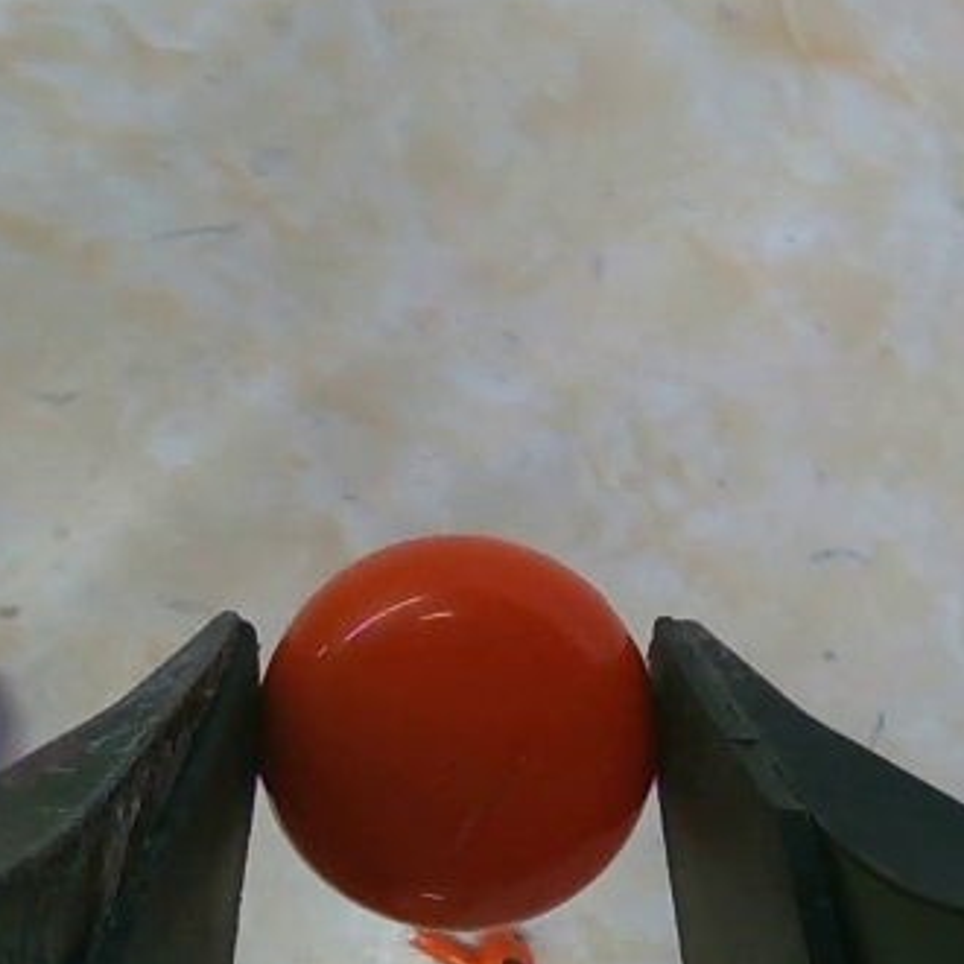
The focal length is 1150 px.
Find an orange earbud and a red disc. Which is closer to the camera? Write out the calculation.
Orange earbud: at (498, 959), depth: about 28.4 cm
Red disc: at (460, 752), depth: about 13.0 cm
Depths: 13.0 < 28.4
Answer: red disc
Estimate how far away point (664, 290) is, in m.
0.312
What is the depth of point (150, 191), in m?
0.291
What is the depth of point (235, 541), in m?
0.290
